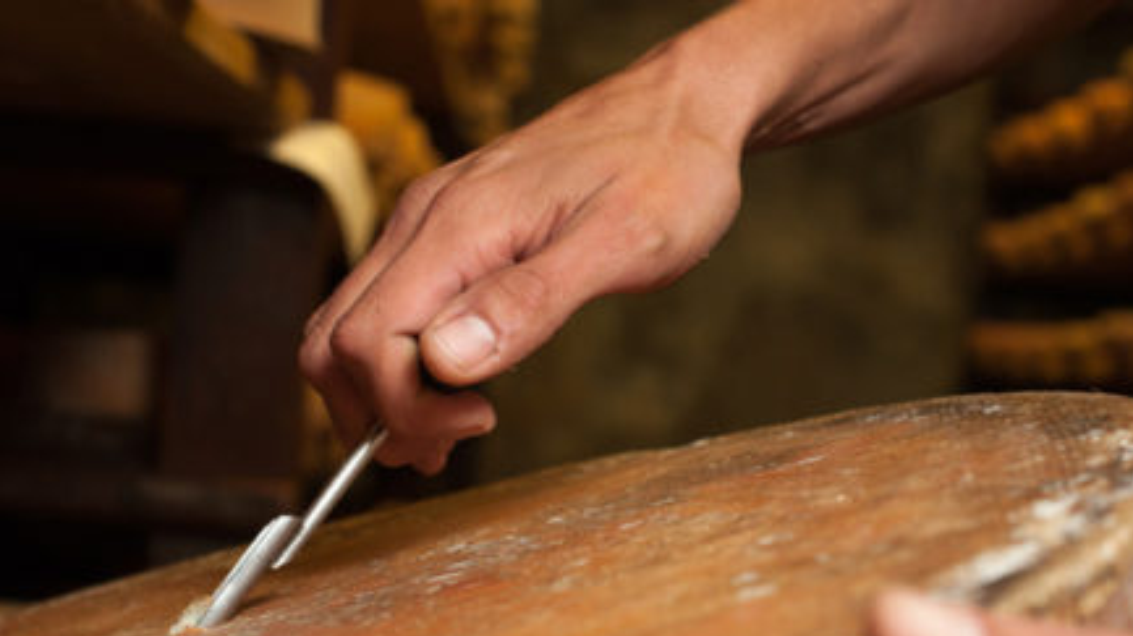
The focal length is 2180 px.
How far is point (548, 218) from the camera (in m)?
0.56
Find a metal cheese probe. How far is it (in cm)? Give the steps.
Position in the image: (286, 535)
Edges: (200, 626), (385, 430)
Apparent span = sqrt((385 - 200)^2 + (626 - 430)^2) = 270 px
Real span: about 6.5 cm
Distance = focal length * real span / apparent span = 2180 * 6.5 / 270 = 52.5 cm
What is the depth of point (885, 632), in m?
0.35
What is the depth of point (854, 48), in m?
0.62
